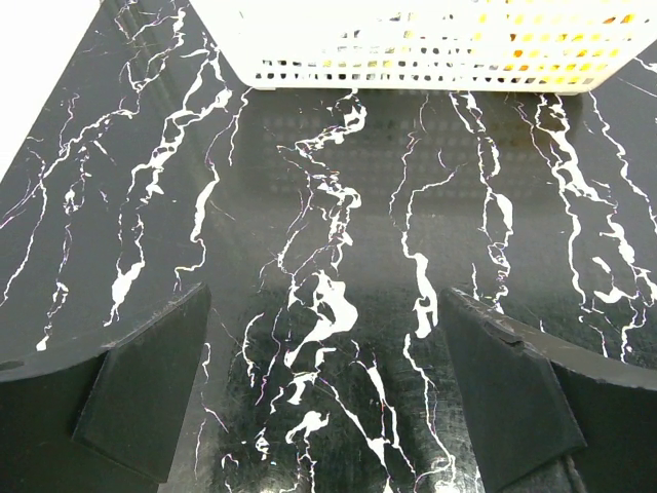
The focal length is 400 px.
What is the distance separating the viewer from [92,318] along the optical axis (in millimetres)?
228

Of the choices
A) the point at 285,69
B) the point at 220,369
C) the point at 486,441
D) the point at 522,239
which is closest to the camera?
the point at 486,441

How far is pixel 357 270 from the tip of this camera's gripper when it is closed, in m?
0.093

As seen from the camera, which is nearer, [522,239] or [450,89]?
[522,239]

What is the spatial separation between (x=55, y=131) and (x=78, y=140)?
22 mm

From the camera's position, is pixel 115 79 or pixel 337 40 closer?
pixel 337 40

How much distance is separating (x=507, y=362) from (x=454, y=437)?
11.9 cm

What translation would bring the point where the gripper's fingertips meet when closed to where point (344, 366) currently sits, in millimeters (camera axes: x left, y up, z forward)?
(-10, -42, 63)

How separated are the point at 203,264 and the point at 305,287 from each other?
0.211 feet

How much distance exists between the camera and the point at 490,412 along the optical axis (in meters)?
0.107

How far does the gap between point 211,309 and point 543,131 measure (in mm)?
263

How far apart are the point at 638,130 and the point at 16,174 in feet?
1.477

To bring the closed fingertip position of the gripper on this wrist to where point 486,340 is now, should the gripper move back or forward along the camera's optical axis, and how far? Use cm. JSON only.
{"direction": "back", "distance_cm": 3.9}

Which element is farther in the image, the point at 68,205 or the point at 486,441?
the point at 68,205

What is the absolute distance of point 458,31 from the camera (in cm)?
24.8

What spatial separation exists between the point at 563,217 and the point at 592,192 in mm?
32

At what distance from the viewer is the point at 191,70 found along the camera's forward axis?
333 mm

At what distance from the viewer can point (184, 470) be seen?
190 millimetres

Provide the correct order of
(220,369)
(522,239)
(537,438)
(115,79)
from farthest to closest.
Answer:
(115,79)
(522,239)
(220,369)
(537,438)

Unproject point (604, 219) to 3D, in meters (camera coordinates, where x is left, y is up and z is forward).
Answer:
(-0.176, 0.020, 0.254)

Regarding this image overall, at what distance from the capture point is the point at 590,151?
0.281 meters

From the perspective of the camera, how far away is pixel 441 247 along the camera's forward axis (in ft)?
0.809

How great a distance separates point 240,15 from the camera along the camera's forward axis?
24.3 centimetres

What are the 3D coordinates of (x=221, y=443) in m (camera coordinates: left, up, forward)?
(0.053, -0.095, 0.195)

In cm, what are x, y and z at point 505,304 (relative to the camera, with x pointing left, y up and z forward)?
(-10.0, -3.1, 22.8)

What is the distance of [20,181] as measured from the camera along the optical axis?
27.8 centimetres

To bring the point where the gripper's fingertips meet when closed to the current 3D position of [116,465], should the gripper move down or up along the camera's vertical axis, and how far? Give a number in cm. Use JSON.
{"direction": "down", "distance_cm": 2.7}
